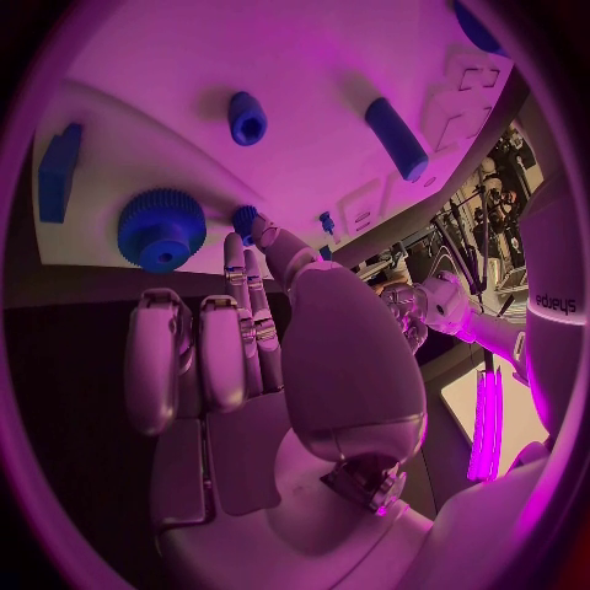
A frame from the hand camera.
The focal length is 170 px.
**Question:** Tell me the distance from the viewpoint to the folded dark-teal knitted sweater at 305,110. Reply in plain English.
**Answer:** This photo doesn't show any folded dark-teal knitted sweater.

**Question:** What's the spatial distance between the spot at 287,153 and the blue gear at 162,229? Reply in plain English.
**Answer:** The 3D distance between the spot at 287,153 and the blue gear at 162,229 comes to 8.1 centimetres.

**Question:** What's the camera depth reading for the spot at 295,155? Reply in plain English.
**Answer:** From the viewpoint of this photo, the spot at 295,155 is 9.0 centimetres away.

